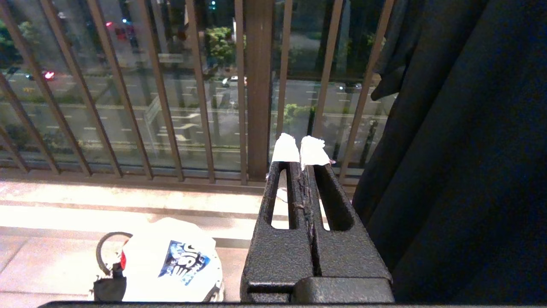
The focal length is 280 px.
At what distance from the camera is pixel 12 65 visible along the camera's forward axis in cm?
85.5

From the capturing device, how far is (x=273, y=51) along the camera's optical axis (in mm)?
803

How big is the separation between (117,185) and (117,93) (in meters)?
0.428

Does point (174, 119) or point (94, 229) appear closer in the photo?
point (174, 119)

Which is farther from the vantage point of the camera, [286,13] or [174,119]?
[174,119]

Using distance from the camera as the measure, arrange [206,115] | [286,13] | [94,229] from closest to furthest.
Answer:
1. [286,13]
2. [206,115]
3. [94,229]

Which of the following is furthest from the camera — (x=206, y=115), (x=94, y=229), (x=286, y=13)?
(x=94, y=229)

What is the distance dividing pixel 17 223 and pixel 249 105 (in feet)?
3.969

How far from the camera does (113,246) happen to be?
1.250 metres

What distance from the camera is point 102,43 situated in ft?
2.591

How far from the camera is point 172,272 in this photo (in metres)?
0.756

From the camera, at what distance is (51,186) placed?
1.151 meters

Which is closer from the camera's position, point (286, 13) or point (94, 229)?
point (286, 13)

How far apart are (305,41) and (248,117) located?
1.020 ft

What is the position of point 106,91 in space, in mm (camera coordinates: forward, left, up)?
(904, 549, 203)

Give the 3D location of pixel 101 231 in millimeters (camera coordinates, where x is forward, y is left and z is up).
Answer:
(1237, 778, -349)

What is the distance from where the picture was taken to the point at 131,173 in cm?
115.2

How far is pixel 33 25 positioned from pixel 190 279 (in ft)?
2.751

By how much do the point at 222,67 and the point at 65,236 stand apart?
1.113 metres

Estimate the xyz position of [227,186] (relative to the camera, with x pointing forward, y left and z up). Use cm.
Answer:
(113.0, 18.9, -13.3)

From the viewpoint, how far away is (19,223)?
1231mm

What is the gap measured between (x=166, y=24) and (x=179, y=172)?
0.559m

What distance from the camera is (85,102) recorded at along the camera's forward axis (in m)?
0.914
